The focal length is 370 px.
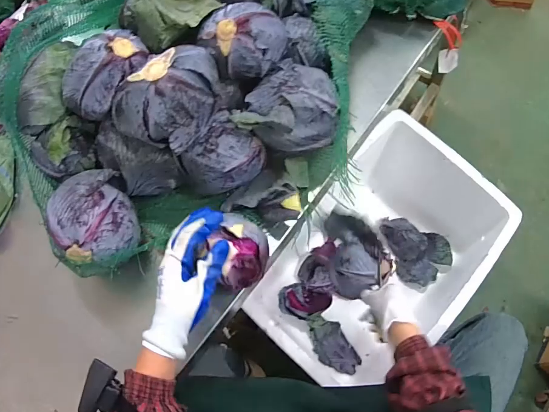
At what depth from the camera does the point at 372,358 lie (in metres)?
0.909

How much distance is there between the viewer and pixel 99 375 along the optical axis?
0.354m

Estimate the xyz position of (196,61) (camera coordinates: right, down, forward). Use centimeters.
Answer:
(-9.6, -17.6, 42.3)

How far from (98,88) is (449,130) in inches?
61.39

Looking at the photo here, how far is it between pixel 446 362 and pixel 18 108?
0.713 metres

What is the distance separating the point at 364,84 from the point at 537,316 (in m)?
1.241

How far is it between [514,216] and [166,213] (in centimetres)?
74.1

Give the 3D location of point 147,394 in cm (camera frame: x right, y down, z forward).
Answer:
(-14.0, 20.4, 35.1)

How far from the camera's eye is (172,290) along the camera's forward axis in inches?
15.64

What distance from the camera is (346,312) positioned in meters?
0.974

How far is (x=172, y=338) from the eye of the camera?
0.388 m

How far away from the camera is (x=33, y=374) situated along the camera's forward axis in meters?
0.476

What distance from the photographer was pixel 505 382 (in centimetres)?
44.5

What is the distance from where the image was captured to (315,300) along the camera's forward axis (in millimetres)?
975

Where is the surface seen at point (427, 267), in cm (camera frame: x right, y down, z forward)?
(43.0, 17.1, 97.5)

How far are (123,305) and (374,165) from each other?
74.3cm

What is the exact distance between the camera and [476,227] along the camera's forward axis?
0.863 metres
